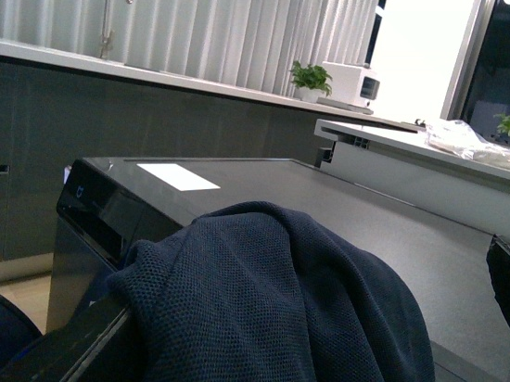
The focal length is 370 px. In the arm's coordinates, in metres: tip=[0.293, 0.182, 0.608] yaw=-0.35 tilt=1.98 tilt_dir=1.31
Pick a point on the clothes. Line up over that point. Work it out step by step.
Clothes: at (269, 299)
Where the gripper would land: (310, 310)
Gap right in the picture ≈ -0.013 m
Gap up in the picture ≈ -0.009 m (as if seen from straight overhead; perspective puts the point's pixel above the landing spot)
Picture right, in the arm's axes = (cos(yaw), sin(yaw)) = (cos(-0.35), sin(-0.35)) = (0.939, -0.343)
Picture up, in the arm's axes = (-sin(yaw), cos(yaw)) = (0.343, 0.939)
Move = gap right * picture right + gap up * picture up = -0.013 * (0.939, -0.343) + (-0.009) * (0.343, 0.939) = (-0.015, -0.004) m
New position = tip + move = (0.293, 0.182) + (-0.015, -0.004) = (0.278, 0.178) m
Length of the move = sqrt((-0.015)^2 + (-0.004)^2) = 0.016 m
Lined up before the move (within 0.02 m)? 0.016 < 0.02, so yes
